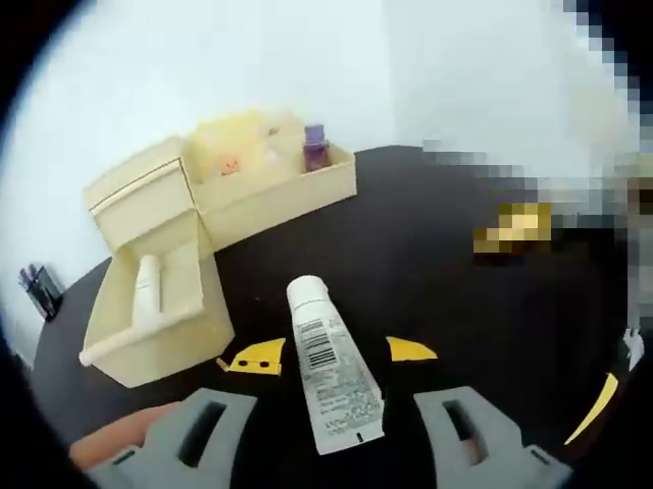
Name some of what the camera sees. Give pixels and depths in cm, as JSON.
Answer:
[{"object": "purple-capped bottle", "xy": [315, 149], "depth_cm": 27.4}, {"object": "black table", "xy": [460, 326], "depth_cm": 12.6}, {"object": "organizer box", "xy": [275, 188], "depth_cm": 24.6}, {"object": "white squeeze tube", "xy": [327, 372], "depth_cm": 9.6}, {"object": "cream drawer", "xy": [163, 348], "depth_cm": 9.6}]

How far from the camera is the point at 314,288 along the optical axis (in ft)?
0.48

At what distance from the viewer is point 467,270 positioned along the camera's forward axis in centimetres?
16.6

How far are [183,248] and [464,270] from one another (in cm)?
29.8

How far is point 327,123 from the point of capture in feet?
1.56

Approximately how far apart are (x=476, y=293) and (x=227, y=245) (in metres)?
0.27

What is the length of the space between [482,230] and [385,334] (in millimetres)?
179

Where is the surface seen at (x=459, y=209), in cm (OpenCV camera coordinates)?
(17.7, -4.9, 25.5)

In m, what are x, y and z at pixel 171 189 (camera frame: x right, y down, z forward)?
(-0.166, -0.058, 0.177)

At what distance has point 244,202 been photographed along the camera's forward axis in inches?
9.13

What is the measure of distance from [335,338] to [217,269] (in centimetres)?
16.0

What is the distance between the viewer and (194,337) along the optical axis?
108mm

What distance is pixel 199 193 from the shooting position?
0.26 m

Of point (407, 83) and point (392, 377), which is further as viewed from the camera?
point (407, 83)

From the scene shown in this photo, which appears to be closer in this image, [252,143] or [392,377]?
[392,377]

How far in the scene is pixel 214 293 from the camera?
0.464ft

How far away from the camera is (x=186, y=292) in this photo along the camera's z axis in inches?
7.10
